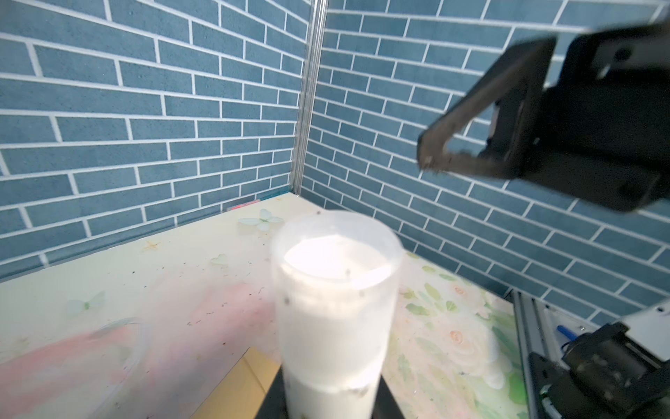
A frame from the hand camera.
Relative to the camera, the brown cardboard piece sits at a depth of 11.4 in.
